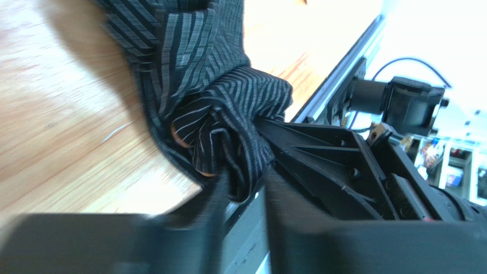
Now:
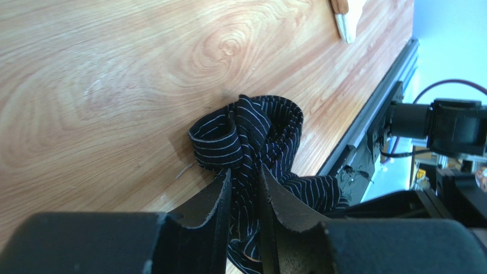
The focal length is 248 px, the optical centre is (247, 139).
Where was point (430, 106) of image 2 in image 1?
[388, 85]
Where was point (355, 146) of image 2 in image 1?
[314, 118]
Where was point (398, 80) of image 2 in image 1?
[362, 56]
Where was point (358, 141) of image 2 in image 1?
[318, 113]
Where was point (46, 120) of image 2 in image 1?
out of view
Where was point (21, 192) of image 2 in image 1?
out of view
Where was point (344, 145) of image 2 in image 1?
[303, 116]
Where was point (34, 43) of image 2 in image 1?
out of view
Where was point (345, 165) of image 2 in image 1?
hidden
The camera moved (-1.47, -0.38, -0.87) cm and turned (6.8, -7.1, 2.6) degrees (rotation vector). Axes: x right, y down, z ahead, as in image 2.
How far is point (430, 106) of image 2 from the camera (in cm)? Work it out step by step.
In image 1: (388, 85)
Lens distortion: small
Corrected for the turn = (388, 85) rotated by (-6.8, 7.1, -2.6) degrees = (426, 105)
Shift in x = 426 − 430 = -4 px, too small to triangulate
Depth by eye ≈ 40.8 cm
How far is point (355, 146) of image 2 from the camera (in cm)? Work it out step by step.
In image 1: (314, 118)
Lens distortion: small
Corrected for the turn = (314, 118) rotated by (-6.8, 7.1, -2.6) degrees = (348, 143)
Shift in x = 348 − 355 = -7 px, too small to triangulate
Depth by eye ≈ 36.0 cm
